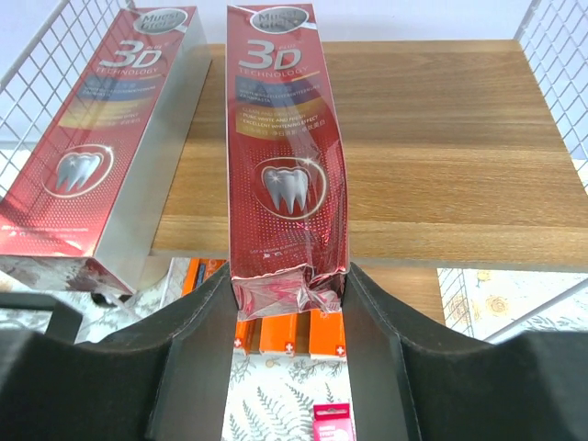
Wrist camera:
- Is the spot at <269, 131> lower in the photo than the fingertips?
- No.
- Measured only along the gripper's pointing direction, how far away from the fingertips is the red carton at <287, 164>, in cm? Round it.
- Roughly 4 cm ahead of the tips.
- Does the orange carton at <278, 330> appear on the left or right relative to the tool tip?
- I'm going with left.
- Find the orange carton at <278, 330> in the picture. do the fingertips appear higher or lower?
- In the picture, the fingertips appear higher than the orange carton at <278, 330>.
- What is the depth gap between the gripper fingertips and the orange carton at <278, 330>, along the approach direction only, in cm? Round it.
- 7 cm or so.
